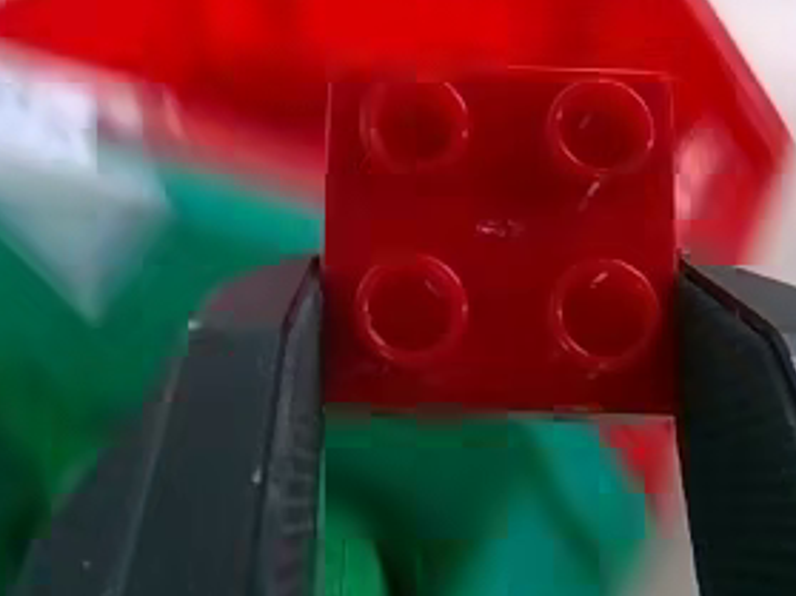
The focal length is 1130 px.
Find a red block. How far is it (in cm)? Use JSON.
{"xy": [503, 240], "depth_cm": 9.4}
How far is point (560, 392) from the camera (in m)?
0.09
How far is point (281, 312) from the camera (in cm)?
8.3
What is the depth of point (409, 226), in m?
0.10
